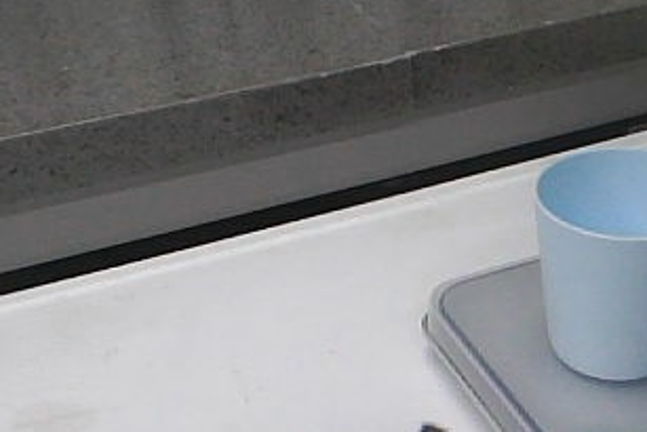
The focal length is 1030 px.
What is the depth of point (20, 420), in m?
0.510
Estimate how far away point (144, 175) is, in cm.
60.4
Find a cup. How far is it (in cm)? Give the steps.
Position in the image: (629, 216)
Edge pixels: (628, 148), (628, 380)
Size in pixels = 380 − 148 = 232 px
Actual size ≈ 10.1 cm
Depth = focal length × actual size ÷ size in pixels = 1030 × 10.1 ÷ 232 = 44.8 cm
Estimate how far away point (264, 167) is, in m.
0.635
